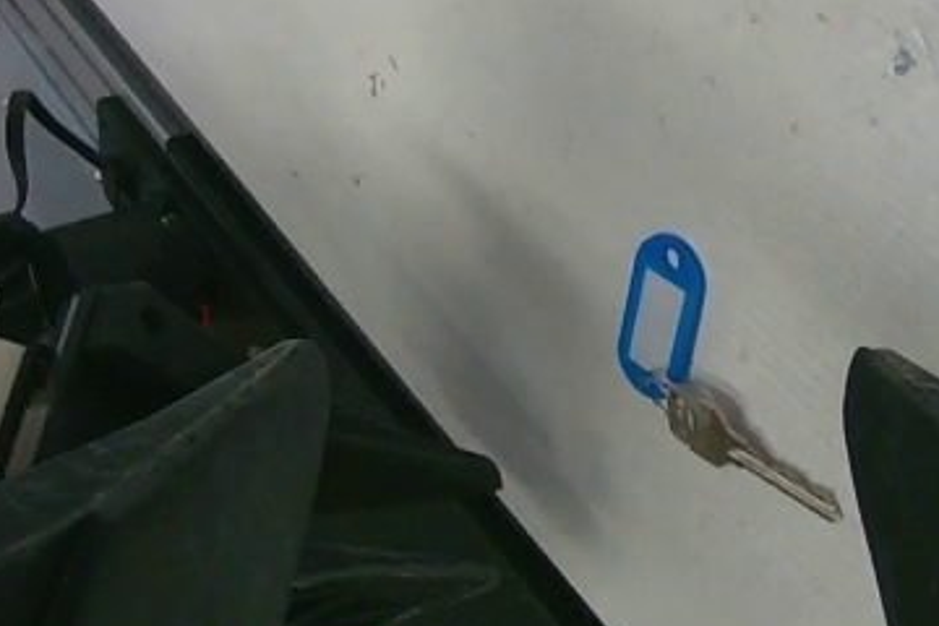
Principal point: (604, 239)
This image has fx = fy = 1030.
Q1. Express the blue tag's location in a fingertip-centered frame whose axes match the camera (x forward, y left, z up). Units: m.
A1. (0.116, -0.019, 0.014)

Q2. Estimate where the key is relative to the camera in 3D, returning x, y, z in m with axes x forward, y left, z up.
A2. (0.271, -0.025, -0.047)

